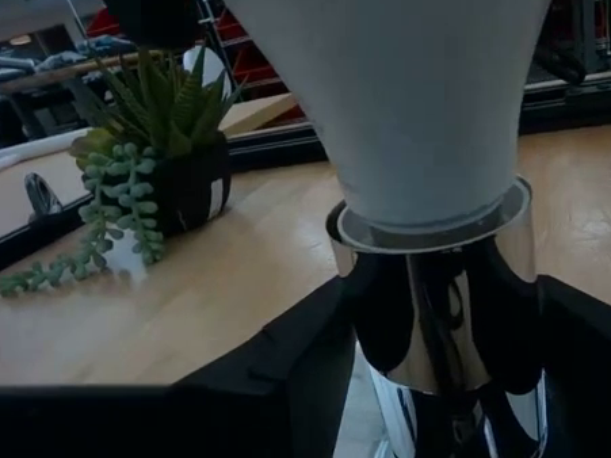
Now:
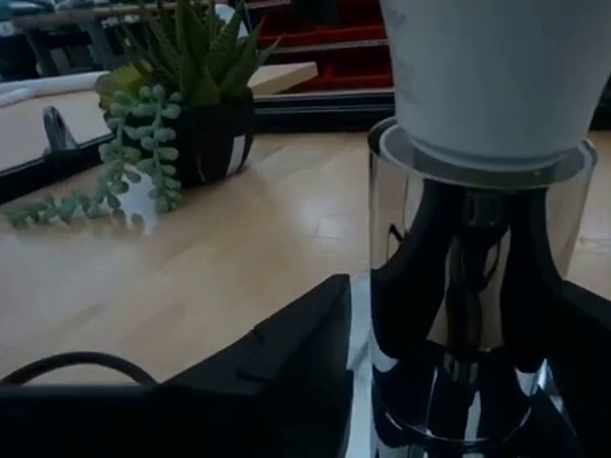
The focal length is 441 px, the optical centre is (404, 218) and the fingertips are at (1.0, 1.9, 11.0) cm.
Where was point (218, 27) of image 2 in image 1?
[182, 79]
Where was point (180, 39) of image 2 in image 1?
[146, 95]
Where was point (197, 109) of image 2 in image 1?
[171, 160]
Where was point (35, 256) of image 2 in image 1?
[28, 323]
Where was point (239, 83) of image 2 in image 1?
[210, 128]
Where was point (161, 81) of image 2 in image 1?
[132, 139]
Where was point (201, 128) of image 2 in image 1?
[177, 178]
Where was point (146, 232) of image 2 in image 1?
[135, 285]
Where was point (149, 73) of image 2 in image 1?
[119, 133]
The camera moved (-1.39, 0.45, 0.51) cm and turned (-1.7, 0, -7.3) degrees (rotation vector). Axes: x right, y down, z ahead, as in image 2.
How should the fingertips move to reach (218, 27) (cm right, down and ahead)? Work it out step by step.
Match in image 1: (182, 79)
Lens distortion: small
Without the rotation = (182, 79) rotated by (1.7, 0, 7.3) degrees = (200, 37)
Shift in x = 200 - 218 = -18 px
Pixels from centre = 200 - 404 = -204 px
Depth = (focal length · move right - pixels from centre · move ahead) / shift = (441 · (-1.39) - (-204) · 0.51) / (-18) = (-612.99 - (-104.04)) / (-18) = -508.95 / (-18) = 28.3 cm
Right of the camera ≈ -12.0 cm
Down from the camera ≈ -12.4 cm
Offset = (right, down, depth) - fingertips = (-12.0, -12.4, 28.3) - (1.0, 1.9, 11.0) = (-13.0, -14.3, 17.3) cm
Would the fingertips close on that exact spot? no
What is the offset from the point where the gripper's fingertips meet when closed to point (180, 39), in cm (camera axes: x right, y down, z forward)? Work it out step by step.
Match in image 1: (146, 95)
Lens distortion: small
Without the rotation = (146, 95) rotated by (1.7, 0, 7.3) degrees = (162, 49)
Shift in x = 162 - 180 = -18 px
Pixels from centre = 162 - 404 = -242 px
Depth = (focal length · move right - pixels from centre · move ahead) / shift = (441 · (-1.39) - (-242) · 0.51) / (-18) = (-612.99 - (-123.42)) / (-18) = -489.57 / (-18) = 27.2 cm
Right of the camera ≈ -14.0 cm
Down from the camera ≈ -11.2 cm
Offset = (right, down, depth) - fingertips = (-14.0, -11.2, 27.2) - (1.0, 1.9, 11.0) = (-15.0, -13.1, 16.2) cm
Would the fingertips close on that exact spot? no
